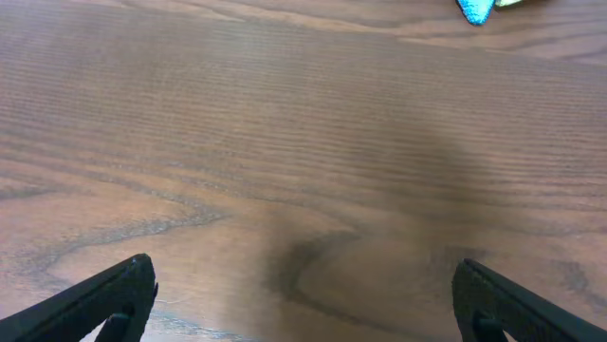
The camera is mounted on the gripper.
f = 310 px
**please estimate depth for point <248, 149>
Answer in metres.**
The camera is 0.211 meters from point <248, 149>.

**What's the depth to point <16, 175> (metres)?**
It's about 0.196 meters away.

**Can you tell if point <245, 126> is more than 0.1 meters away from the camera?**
Yes.

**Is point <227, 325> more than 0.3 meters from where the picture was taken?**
No.

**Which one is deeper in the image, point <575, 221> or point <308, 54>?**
Point <308, 54> is the more distant one.

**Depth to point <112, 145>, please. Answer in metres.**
0.209 meters or so.

